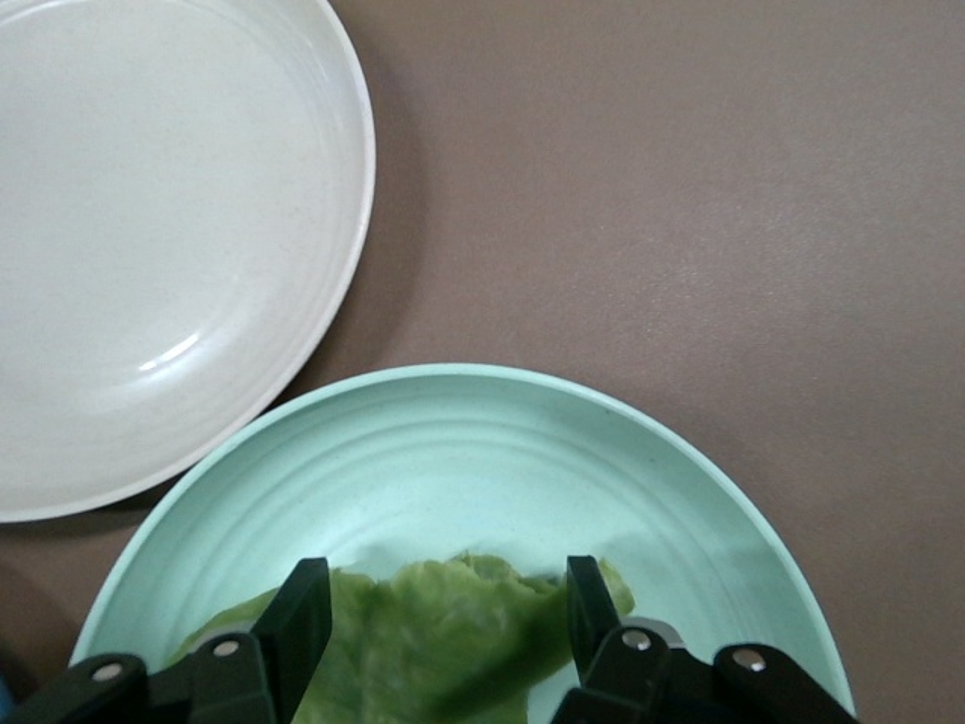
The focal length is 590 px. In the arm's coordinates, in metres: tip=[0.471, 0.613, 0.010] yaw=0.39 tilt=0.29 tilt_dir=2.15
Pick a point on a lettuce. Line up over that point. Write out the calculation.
Lettuce: pixel (430, 641)
Going straight down, the gripper lands at: (447, 576)
Offset right in the picture ≈ -0.002 m
Offset up in the picture ≈ -0.013 m
Picture right, in the arm's axes = (cos(yaw), sin(yaw)) = (cos(0.39), sin(0.39)) = (0.925, 0.380)
Picture up, in the arm's axes = (-sin(yaw), cos(yaw)) = (-0.380, 0.925)
Move = offset right * picture right + offset up * picture up = -0.002 * (0.925, 0.380) + (-0.013) * (-0.380, 0.925) = (0.003, -0.013) m
Goal = tip + move = (0.471, 0.613) + (0.003, -0.013) = (0.474, 0.600) m
Distance to move = sqrt(0.003^2 + (-0.013)^2) = 0.013 m
Lined up already (within 0.02 m)? 0.013 < 0.02, so yes
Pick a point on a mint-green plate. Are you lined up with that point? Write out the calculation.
Mint-green plate: pixel (454, 454)
Going straight down, the gripper lands at: (447, 576)
Offset right in the picture ≈ 0.003 m
Offset up in the picture ≈ 0.033 m
Picture right, in the arm's axes = (cos(yaw), sin(yaw)) = (cos(0.39), sin(0.39)) = (0.925, 0.380)
Picture up, in the arm's axes = (-sin(yaw), cos(yaw)) = (-0.380, 0.925)
Move = offset right * picture right + offset up * picture up = 0.003 * (0.925, 0.380) + 0.033 * (-0.380, 0.925) = (-0.010, 0.032) m
Goal = tip + move = (0.471, 0.613) + (-0.010, 0.032) = (0.461, 0.645) m
Distance to move = sqrt((-0.010)^2 + 0.032^2) = 0.034 m
Lined up (within 0.02 m)? 0.034 >= 0.02, so no
